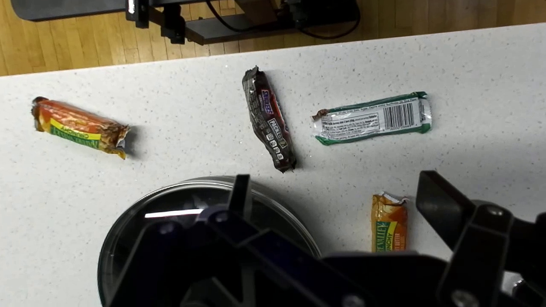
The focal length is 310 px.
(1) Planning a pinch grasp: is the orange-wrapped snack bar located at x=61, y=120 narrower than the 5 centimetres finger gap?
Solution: yes
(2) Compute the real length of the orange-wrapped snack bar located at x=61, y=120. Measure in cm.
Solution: 12 centimetres
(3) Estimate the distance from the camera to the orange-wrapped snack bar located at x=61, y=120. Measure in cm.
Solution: 38 centimetres
